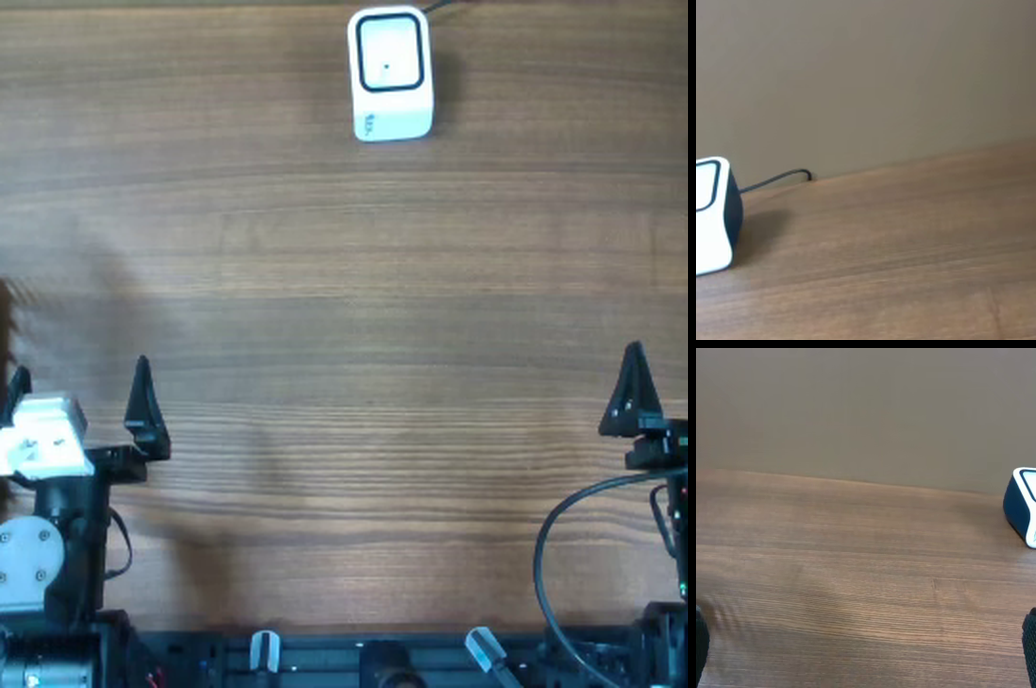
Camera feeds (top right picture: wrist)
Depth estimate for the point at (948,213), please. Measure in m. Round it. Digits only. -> 0.48
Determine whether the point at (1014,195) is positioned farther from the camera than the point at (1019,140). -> No
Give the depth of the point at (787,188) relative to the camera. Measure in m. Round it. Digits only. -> 0.64
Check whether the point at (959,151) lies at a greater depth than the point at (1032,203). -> Yes
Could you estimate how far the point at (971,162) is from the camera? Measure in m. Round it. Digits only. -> 0.58
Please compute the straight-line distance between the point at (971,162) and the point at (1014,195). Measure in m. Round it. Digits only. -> 0.10
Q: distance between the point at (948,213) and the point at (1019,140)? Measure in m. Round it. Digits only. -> 0.19
